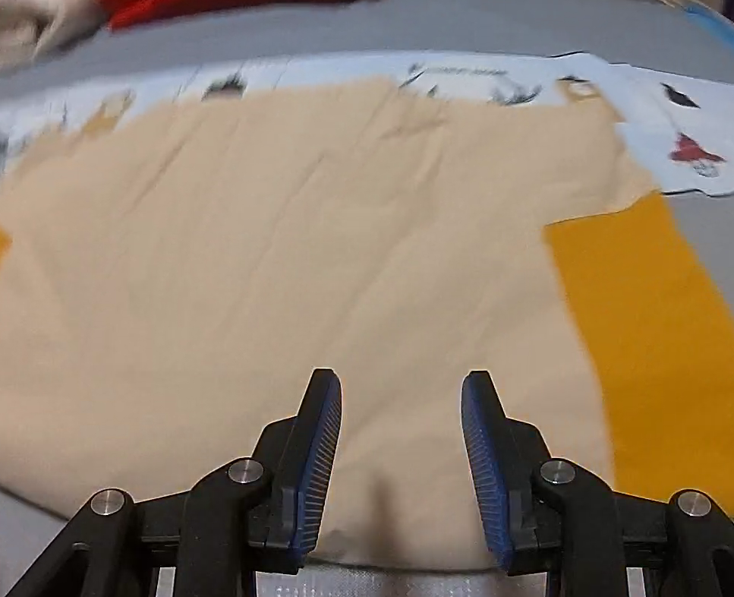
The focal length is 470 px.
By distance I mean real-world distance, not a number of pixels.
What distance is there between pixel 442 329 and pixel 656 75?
0.586 m

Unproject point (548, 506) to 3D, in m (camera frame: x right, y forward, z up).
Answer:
(0.037, 0.088, -0.045)

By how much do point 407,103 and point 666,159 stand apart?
289 mm

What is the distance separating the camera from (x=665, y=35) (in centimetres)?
68.9

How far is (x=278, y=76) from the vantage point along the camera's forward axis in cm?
55.5

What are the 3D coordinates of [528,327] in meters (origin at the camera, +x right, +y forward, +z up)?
(0.105, 0.297, -0.020)

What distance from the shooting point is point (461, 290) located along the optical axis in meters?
0.317

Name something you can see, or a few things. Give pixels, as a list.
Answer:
- yellow sleeve [669,338]

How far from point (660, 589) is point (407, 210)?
0.309 meters

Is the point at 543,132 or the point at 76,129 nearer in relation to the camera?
the point at 543,132

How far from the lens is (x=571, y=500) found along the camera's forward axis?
85 mm

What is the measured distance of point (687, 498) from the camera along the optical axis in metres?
0.079

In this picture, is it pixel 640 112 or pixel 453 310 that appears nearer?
pixel 453 310

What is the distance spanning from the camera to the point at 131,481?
0.742 feet

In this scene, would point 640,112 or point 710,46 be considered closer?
point 640,112

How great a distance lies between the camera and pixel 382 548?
219mm

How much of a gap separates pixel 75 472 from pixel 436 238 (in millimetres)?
292

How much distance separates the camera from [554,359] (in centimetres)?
28.1
